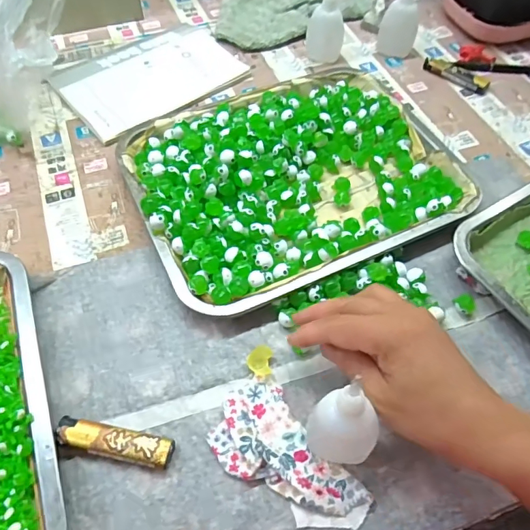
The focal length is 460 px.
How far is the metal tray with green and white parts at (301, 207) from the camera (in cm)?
44.5
